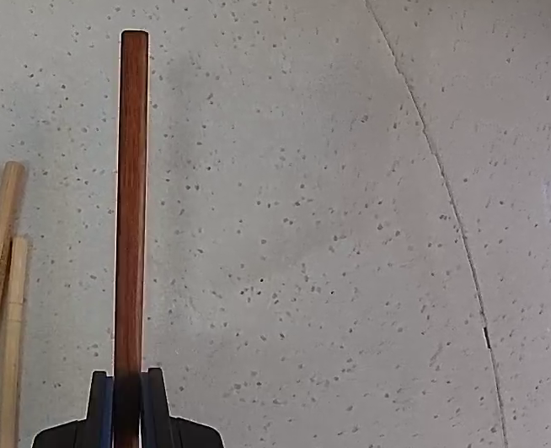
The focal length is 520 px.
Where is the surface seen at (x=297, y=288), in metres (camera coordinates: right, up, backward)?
(0.007, -0.019, -0.157)

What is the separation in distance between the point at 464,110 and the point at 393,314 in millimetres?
76

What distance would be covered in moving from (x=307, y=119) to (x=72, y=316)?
0.325 ft

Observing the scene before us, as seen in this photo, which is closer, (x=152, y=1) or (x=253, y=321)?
(x=253, y=321)

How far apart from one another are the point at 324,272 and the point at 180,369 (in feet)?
0.17

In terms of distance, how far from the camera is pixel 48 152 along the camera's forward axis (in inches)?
6.38

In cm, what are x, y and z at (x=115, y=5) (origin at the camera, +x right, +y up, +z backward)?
(-5.5, 8.3, -17.7)

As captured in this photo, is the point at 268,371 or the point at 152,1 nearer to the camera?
the point at 268,371

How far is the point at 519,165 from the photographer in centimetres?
17.3

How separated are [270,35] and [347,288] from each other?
90 millimetres

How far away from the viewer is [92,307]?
0.495 feet

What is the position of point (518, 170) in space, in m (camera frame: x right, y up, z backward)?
(0.089, 0.020, -0.173)

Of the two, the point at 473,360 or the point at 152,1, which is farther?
the point at 152,1

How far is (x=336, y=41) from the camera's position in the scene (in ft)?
0.59

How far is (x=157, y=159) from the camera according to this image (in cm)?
16.4

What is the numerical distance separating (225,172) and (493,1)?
0.450 ft

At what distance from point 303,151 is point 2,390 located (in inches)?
4.83

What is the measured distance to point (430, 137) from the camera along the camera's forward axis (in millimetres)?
172

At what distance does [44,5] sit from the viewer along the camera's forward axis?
0.18 meters

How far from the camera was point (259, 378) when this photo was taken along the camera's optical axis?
0.493 feet

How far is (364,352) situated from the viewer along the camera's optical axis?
0.507 ft
